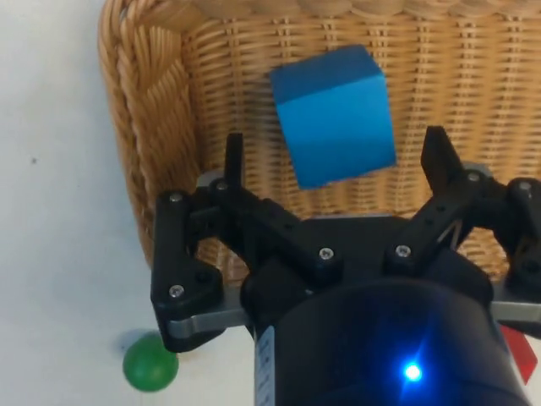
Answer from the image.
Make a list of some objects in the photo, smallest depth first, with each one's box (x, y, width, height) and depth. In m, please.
- blue cube: [270, 46, 126, 143]; 0.235 m
- wicker basket: [99, 0, 442, 261]; 0.270 m
- green ball: [123, 333, 56, 59]; 0.393 m
- red object: [501, 326, 37, 58]; 0.398 m

